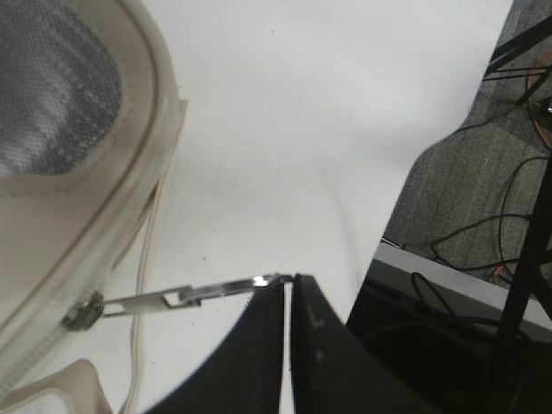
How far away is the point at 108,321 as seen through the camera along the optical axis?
0.240 meters

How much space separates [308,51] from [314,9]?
30 mm

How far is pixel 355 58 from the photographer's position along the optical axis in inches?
11.52

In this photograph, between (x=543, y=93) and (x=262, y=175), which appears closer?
(x=262, y=175)

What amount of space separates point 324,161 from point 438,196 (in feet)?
3.821

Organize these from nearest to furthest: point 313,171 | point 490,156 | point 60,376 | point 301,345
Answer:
point 301,345, point 60,376, point 313,171, point 490,156

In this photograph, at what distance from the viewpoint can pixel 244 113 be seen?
269mm

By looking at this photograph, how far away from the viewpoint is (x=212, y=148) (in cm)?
26.3

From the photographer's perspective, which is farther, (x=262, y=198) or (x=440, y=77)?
(x=440, y=77)

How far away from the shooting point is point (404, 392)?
7.0cm

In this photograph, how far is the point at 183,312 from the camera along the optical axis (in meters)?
0.251

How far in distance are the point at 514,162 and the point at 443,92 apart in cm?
129.8

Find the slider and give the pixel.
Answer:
(84, 313)

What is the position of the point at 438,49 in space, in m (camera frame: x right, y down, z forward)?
(0.115, -0.111, 0.310)

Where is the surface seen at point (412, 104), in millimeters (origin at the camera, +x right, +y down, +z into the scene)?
(93, -70, 301)

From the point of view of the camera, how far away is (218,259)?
0.258m

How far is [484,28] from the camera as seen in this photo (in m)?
0.322

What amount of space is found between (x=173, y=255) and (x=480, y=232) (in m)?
1.322
